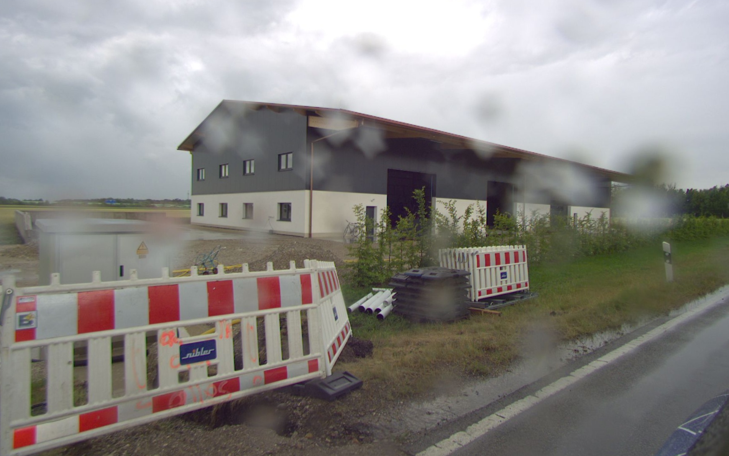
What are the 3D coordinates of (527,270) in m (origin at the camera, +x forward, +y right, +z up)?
(12.53, 4.88, -1.22)

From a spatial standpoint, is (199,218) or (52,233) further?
(199,218)

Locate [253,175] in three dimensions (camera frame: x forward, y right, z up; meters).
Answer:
(32.84, -8.89, 4.04)

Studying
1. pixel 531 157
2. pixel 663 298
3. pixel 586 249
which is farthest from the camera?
pixel 531 157

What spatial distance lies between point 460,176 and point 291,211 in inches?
678

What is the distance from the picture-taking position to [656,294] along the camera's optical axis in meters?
7.68

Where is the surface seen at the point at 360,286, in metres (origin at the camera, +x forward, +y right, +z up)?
(8.92, -0.08, -1.21)

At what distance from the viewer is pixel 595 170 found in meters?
53.0

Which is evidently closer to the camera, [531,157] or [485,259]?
[485,259]

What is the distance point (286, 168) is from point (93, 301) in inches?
888

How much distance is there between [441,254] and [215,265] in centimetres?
745

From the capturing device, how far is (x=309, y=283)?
11451 mm

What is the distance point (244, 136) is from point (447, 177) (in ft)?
58.1

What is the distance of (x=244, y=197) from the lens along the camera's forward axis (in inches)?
1339

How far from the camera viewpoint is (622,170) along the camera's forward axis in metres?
51.6

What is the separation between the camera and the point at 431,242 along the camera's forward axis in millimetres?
10615

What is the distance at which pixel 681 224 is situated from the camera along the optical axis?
27.0m

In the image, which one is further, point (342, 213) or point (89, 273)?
point (342, 213)

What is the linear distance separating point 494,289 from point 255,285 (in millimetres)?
6294

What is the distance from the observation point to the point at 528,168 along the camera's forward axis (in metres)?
46.3

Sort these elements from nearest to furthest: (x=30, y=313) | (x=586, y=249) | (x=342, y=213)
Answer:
(x=30, y=313) → (x=586, y=249) → (x=342, y=213)

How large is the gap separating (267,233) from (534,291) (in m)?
21.8

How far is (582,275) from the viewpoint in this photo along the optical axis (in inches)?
499
